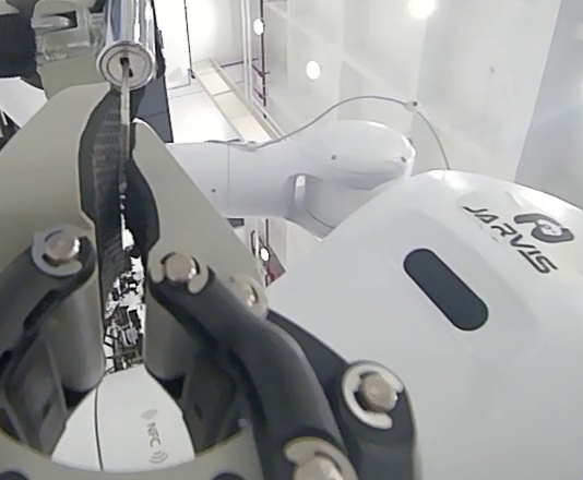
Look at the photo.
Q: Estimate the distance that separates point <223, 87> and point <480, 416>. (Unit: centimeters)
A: 658.7 centimeters
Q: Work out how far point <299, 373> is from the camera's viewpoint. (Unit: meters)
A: 0.082 meters
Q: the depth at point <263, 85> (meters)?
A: 6.908 meters
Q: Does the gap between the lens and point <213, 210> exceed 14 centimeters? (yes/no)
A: No
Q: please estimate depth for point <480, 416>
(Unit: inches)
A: 14.4 inches
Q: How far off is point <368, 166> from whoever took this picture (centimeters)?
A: 59.3 centimeters
